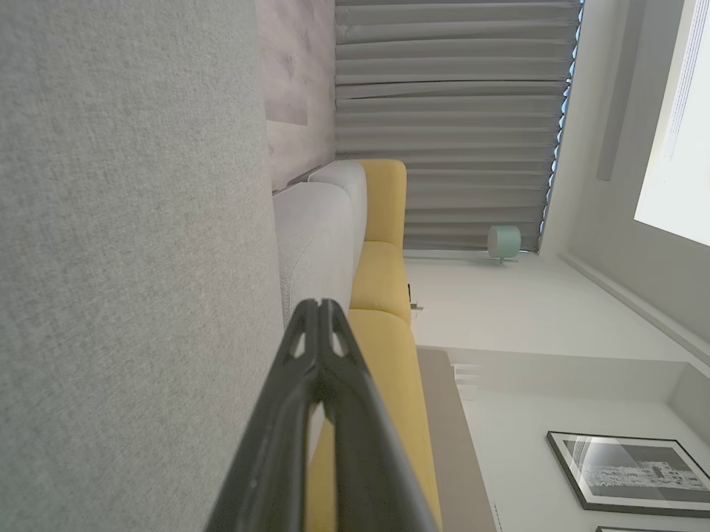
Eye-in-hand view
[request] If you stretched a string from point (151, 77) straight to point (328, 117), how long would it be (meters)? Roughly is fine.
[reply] 3.0 m
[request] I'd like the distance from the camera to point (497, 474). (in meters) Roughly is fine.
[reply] 1.6 m
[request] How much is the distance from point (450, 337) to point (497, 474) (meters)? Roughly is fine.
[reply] 0.8 m
